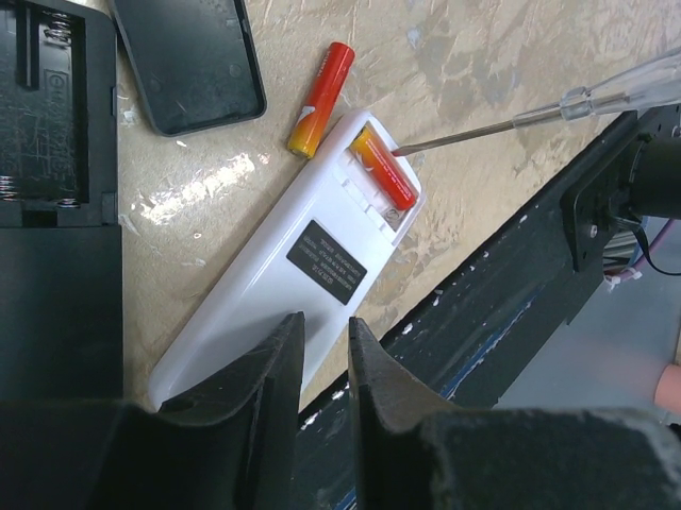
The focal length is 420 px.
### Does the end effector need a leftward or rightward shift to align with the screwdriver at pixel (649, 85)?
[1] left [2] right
2

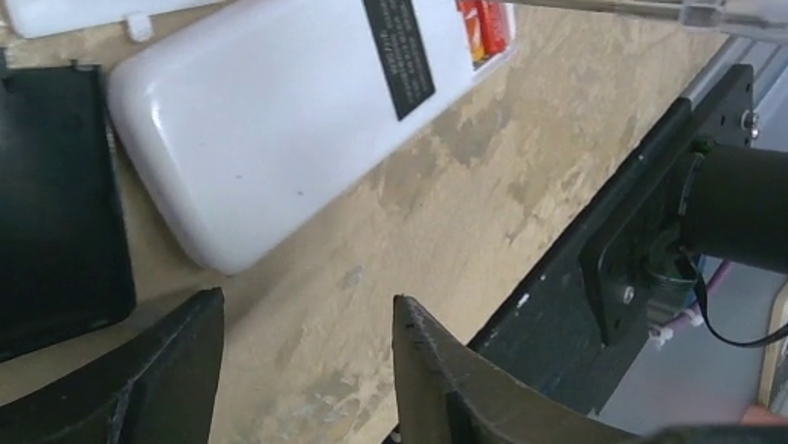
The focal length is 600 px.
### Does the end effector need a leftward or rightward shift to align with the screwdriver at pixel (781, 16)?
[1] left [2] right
2

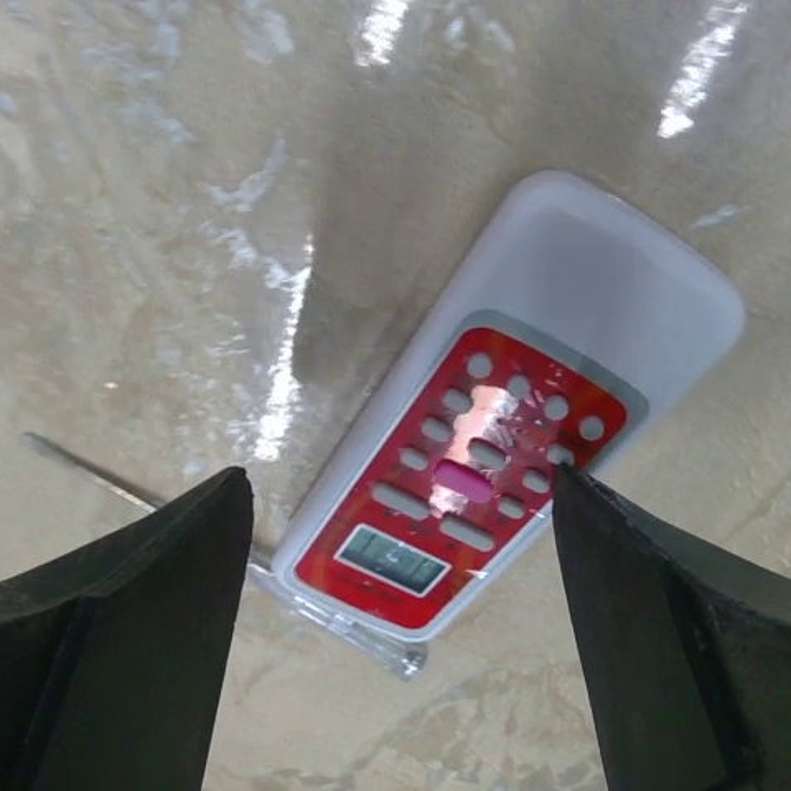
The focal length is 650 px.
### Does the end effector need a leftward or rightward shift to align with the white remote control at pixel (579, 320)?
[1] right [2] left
1

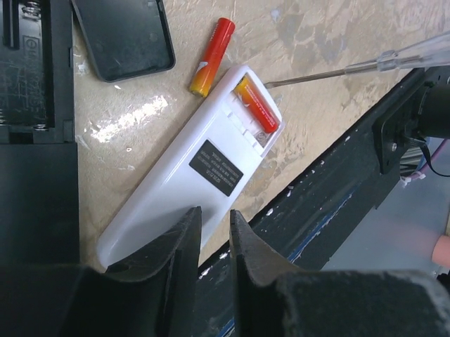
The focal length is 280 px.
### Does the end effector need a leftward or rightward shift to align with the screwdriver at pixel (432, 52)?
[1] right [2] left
1

